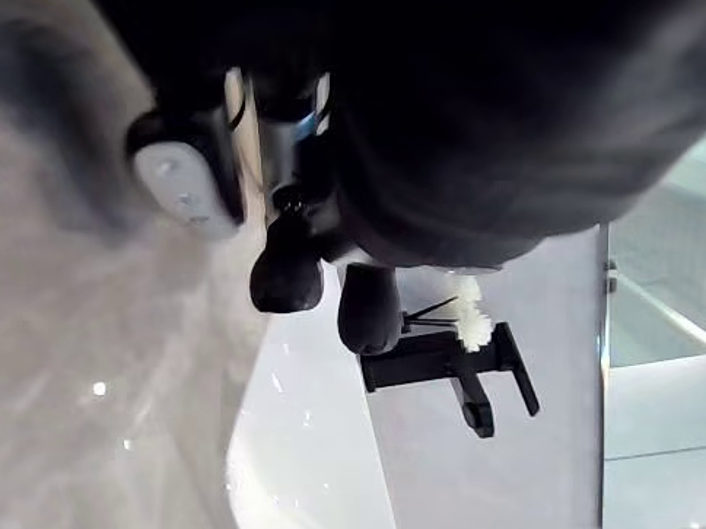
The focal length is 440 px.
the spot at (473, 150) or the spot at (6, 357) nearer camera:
the spot at (473, 150)
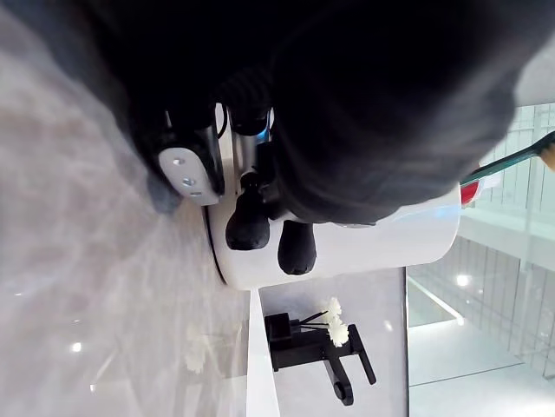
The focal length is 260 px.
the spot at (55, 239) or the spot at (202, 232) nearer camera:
the spot at (55, 239)
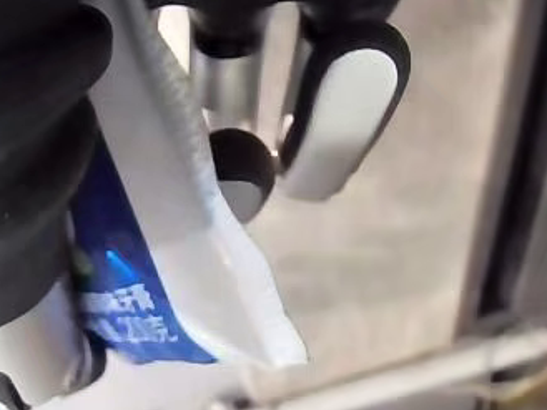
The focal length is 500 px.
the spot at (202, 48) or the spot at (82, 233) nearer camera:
the spot at (82, 233)
